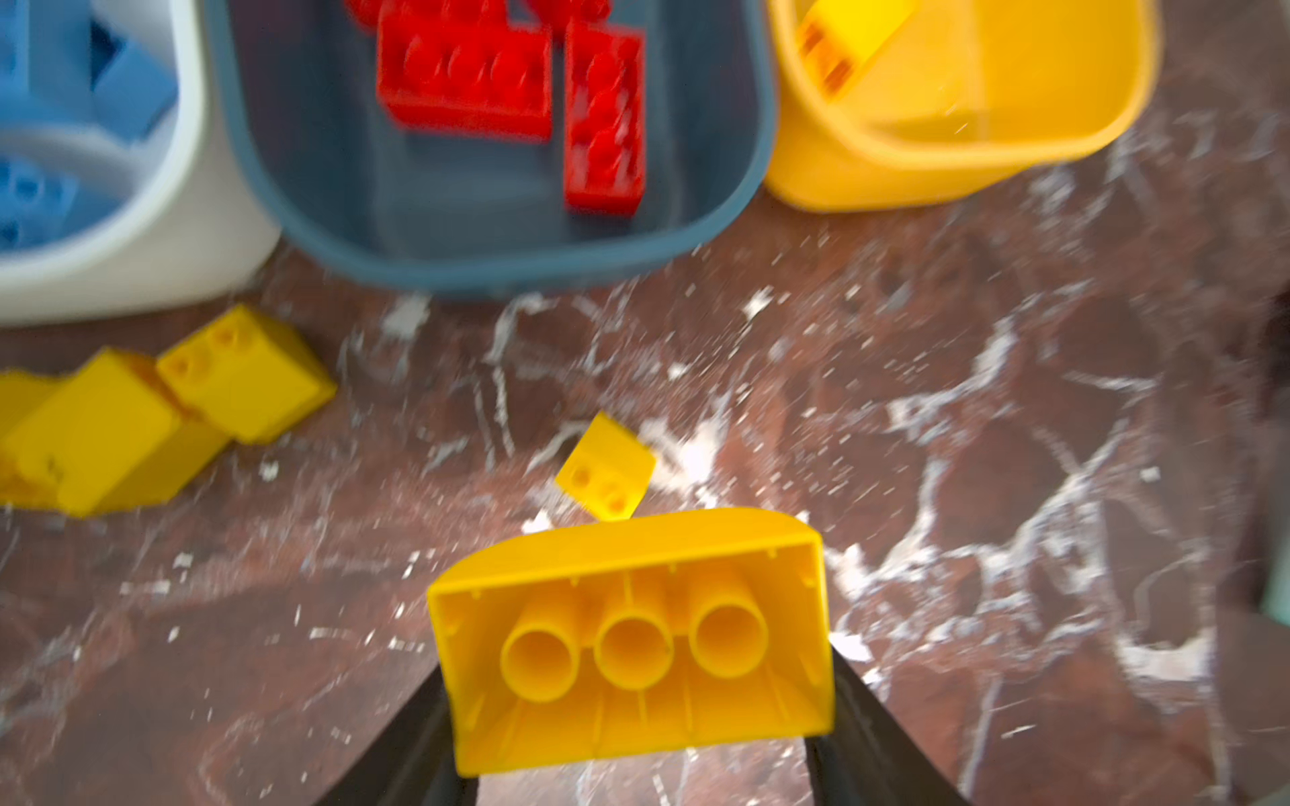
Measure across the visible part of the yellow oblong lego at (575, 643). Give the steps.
Real size ≈ 6.2 cm
Edges: (440, 660), (826, 614)
Size in the image = √((826 − 440)² + (660 − 614)²) = 389 px
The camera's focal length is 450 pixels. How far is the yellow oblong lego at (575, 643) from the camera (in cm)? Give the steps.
Depth = focal length × real size ÷ size in the image = 450 × 6.2 ÷ 389 = 7.2 cm
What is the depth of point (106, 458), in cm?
14.4
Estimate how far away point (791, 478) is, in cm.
21.5
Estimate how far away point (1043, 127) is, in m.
0.209
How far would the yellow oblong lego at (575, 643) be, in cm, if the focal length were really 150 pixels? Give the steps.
Depth = focal length × real size ÷ size in the image = 150 × 6.2 ÷ 389 = 2.4 cm
